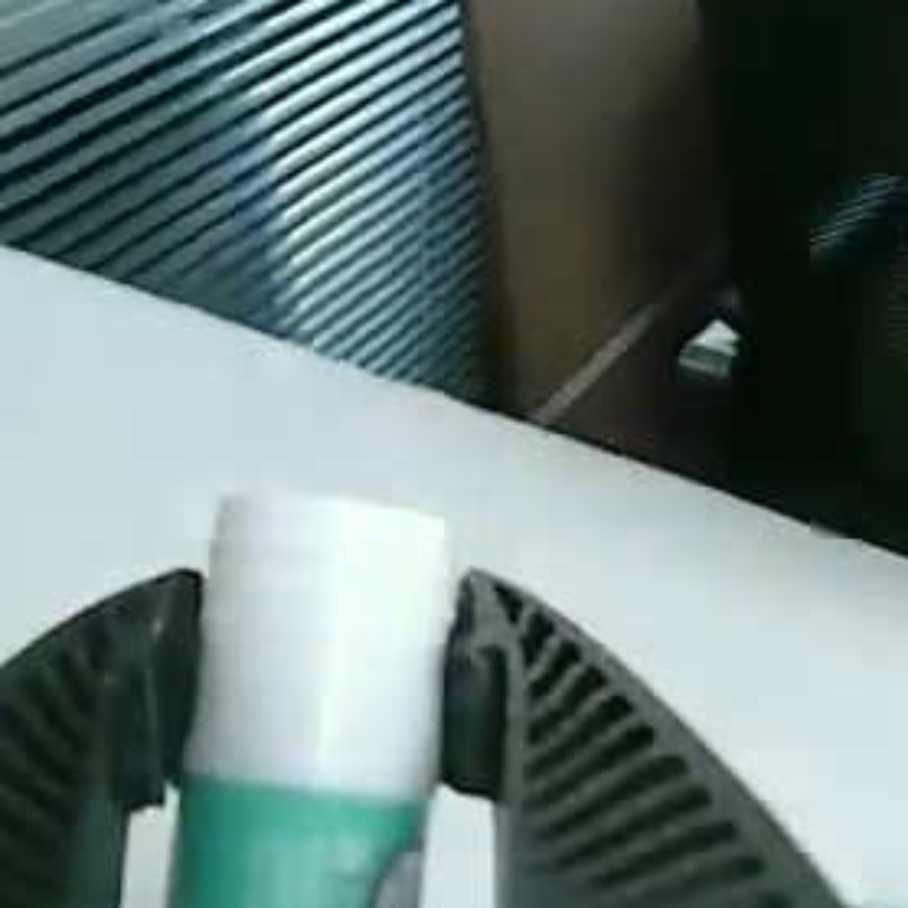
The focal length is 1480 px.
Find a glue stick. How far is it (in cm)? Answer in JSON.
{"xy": [328, 602], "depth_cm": 13.0}
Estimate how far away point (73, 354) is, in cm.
59.0
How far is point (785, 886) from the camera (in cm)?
9.2
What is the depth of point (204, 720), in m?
0.130
